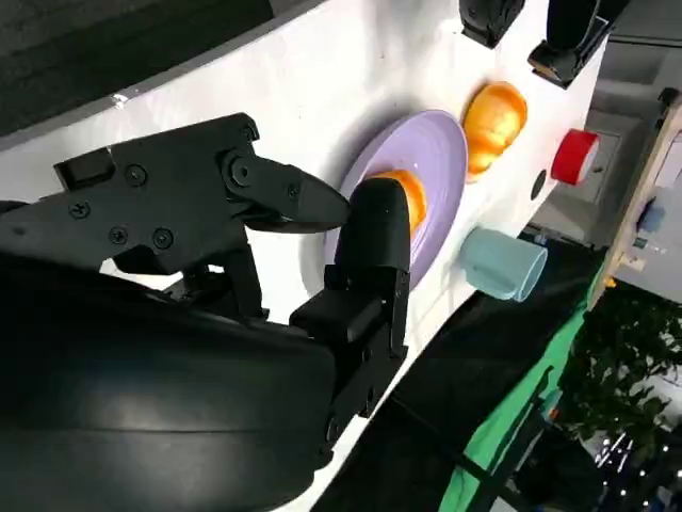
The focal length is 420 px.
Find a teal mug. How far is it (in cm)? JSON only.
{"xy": [501, 266], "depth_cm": 54.0}
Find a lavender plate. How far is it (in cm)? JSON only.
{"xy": [432, 172], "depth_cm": 40.2}
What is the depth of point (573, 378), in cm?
407.2
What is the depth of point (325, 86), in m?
0.263
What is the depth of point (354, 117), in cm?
29.7
